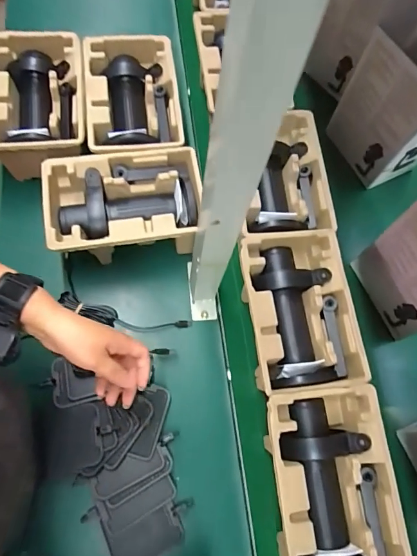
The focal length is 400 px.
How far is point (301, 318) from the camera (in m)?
0.53
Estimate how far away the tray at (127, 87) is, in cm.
66.7
